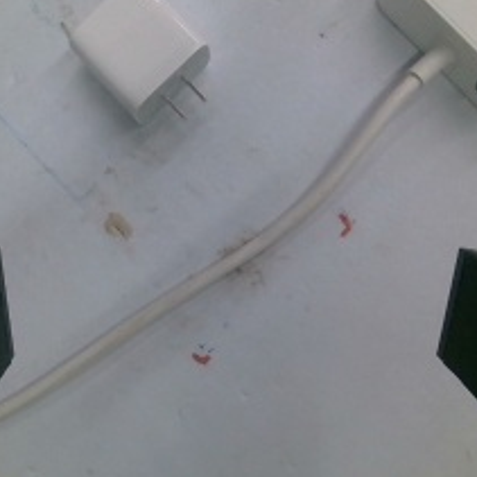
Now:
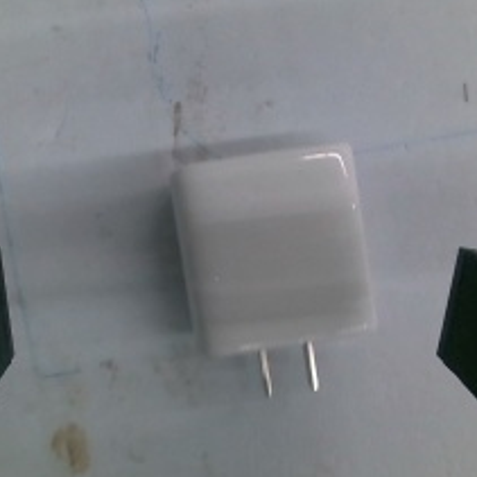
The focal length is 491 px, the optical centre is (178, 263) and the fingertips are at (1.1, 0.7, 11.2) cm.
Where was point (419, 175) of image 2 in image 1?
out of view
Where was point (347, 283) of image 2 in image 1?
[182, 38]
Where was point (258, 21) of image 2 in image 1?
out of view
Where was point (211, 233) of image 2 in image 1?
[105, 57]
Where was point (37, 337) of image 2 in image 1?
[66, 182]
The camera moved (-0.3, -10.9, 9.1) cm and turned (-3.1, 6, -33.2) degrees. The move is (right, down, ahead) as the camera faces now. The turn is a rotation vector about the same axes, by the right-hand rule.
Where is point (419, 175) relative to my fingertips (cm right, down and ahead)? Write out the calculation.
Match in image 1: out of view, so can't triangulate
Estimated depth ≈ 14.6 cm
Right of the camera = (x - centre x) * depth / focal length = (419 - 178) * 14.6 / 491 = 7.2 cm
Down from the camera = (y - centre y) * depth / focal length = (175 - 263) * 14.6 / 491 = -2.6 cm
From the fingertips = (right, down, depth) - fingertips = (7.2, -2.6, 14.6) - (1.1, 0.7, 11.2) = (6.1, -3.3, 3.4) cm
Between the fingers? no
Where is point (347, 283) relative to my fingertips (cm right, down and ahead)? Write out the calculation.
Match in image 1: (182, 38)
Lens distortion: small
Corrected for the turn = (182, 38) rotated by (3.1, -6, 33.2) degrees = (265, 34)
Disparity in y = 34 - 283 = -249 px
Pixels from centre = 34 - 263 = -229 px
Depth = (focal length * move down - pixels from centre * move ahead) / disparity = (491 * (-10.9) - (-229) * 9.1) / (-249) = (-5351.9 - (-2083.9)) / (-249) = -3268 / (-249) = 13.1 cm
Right of the camera = (x - centre x) * depth / focal length = (347 - 178) * 13.1 / 491 = 4.5 cm
Down from the camera = (y - centre y) * depth / focal length = (283 - 263) * 13.1 / 491 = 0.5 cm
From the fingertips = (right, down, depth) - fingertips = (4.5, 0.5, 13.1) - (1.1, 0.7, 11.2) = (3.4, -0.2, 1.9) cm
Between the fingers? no
